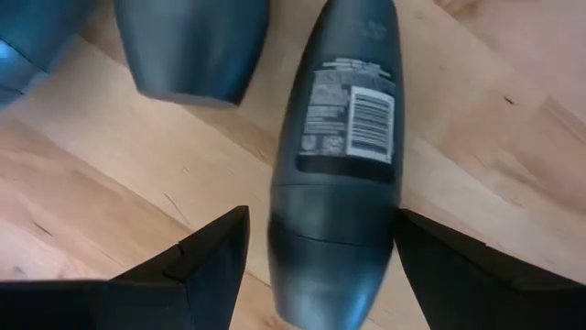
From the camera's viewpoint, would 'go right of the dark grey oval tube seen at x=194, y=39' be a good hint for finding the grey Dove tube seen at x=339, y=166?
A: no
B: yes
B
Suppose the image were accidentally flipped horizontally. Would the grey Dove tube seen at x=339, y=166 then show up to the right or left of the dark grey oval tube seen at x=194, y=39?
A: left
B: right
A
